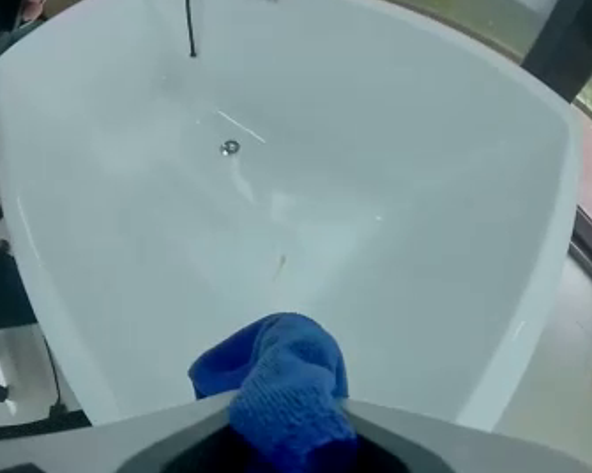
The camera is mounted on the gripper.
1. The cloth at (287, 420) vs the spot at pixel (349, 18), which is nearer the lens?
the cloth at (287, 420)
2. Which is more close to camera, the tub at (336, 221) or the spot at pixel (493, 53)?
the spot at pixel (493, 53)
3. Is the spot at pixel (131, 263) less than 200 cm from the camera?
yes
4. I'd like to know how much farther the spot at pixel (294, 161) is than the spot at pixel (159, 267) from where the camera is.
10.4 cm
